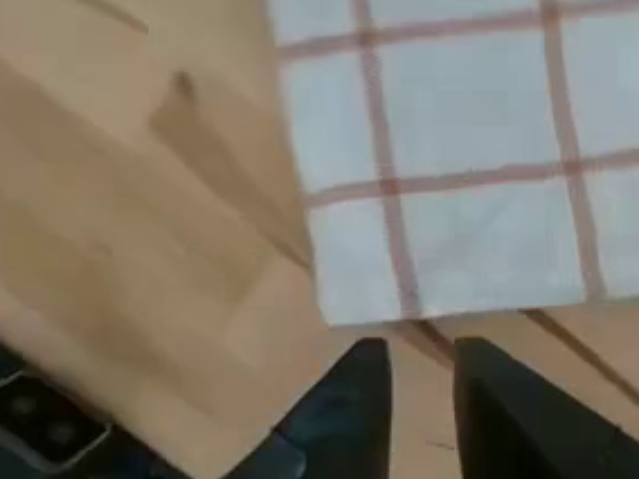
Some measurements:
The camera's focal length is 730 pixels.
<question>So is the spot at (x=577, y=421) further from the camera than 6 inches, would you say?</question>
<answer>No</answer>
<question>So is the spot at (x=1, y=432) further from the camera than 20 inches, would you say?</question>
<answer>No</answer>
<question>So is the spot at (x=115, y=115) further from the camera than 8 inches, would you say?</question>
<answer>Yes</answer>
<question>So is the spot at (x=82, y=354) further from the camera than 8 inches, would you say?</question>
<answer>Yes</answer>
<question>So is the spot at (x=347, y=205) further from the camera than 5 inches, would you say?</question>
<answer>Yes</answer>
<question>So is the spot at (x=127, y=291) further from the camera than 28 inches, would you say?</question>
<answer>No</answer>
